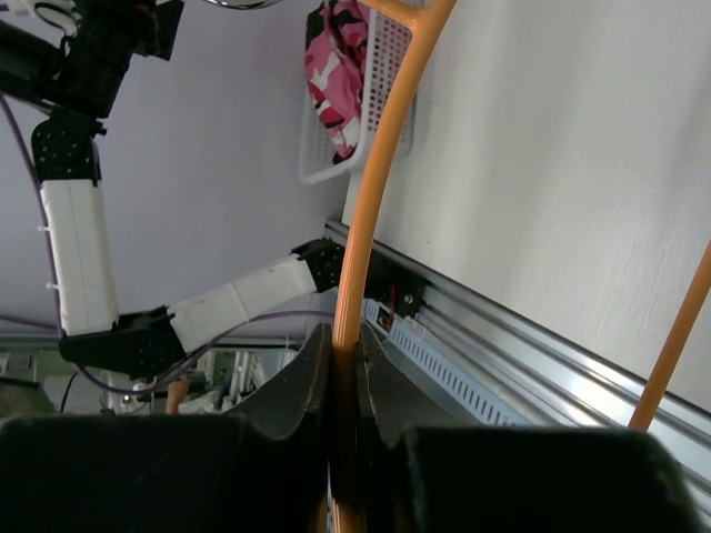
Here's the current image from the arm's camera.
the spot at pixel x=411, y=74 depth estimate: 4.5 inches
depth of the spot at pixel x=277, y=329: 38.8 inches
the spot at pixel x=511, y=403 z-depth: 18.0 inches
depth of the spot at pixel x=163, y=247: 33.0 inches
